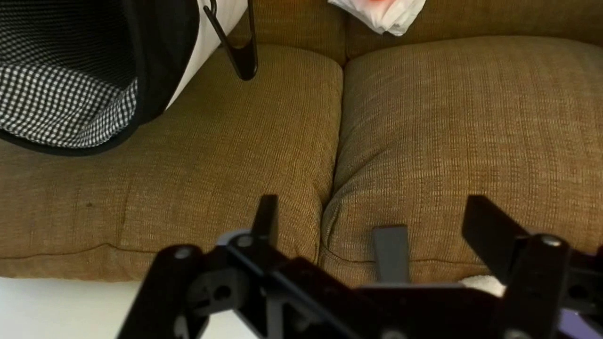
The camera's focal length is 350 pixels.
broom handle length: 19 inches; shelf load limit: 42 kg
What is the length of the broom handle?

19 inches

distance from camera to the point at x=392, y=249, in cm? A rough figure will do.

approx. 48 centimeters

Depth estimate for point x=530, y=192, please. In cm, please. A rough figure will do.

approx. 46 centimeters

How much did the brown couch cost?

I can't tell the couch's price from a photo.

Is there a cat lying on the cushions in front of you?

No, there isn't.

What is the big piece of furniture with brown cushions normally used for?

It's normally used for people to sit or lounge on.

